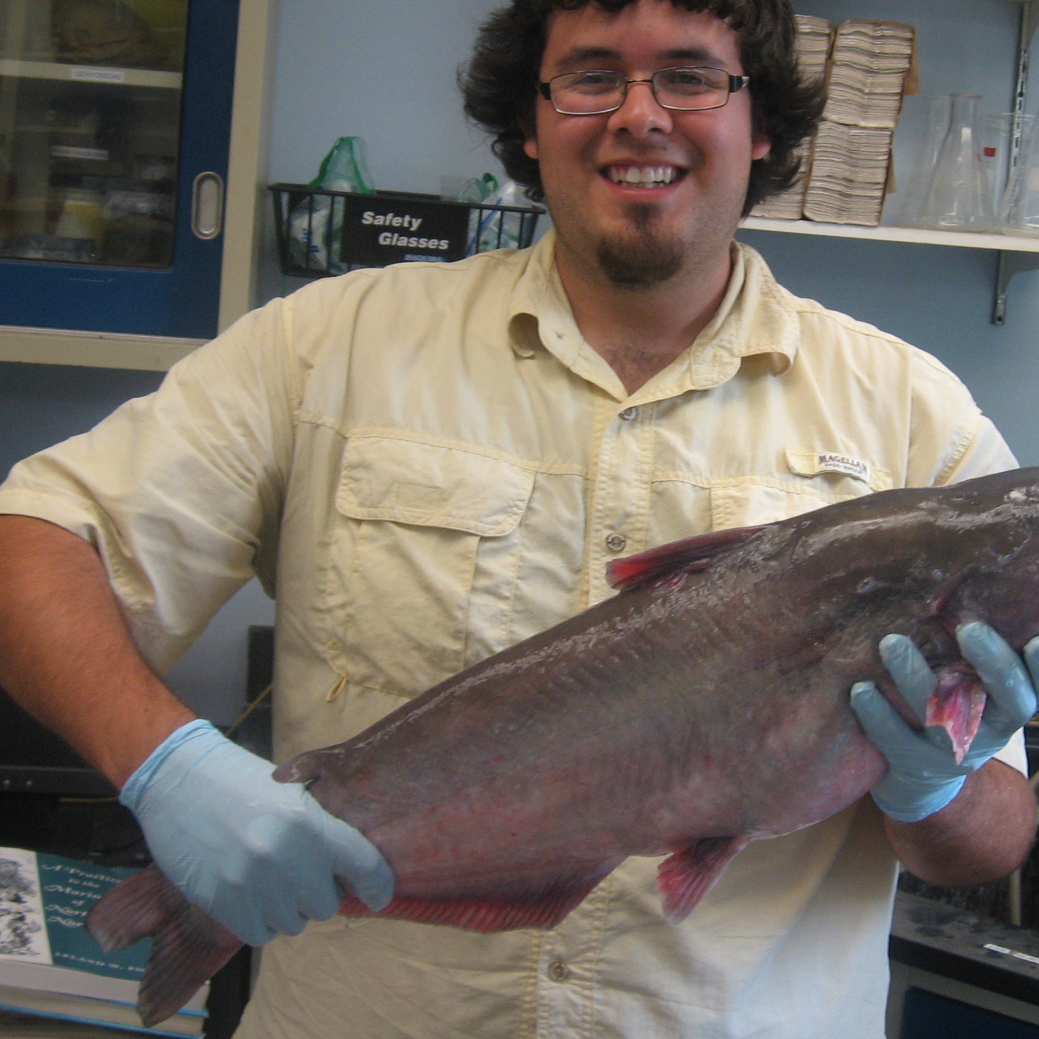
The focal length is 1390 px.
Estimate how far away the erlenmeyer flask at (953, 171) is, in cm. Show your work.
Endpoints: (960, 93), (952, 231)
Actual size ≈ 26.7 cm
Size in pixels = √((960 − 952)² + (231 − 93)²) = 138 px
Depth = focal length × actual size / size in pixels = 1390 × 26.7 / 138 = 268.9 cm
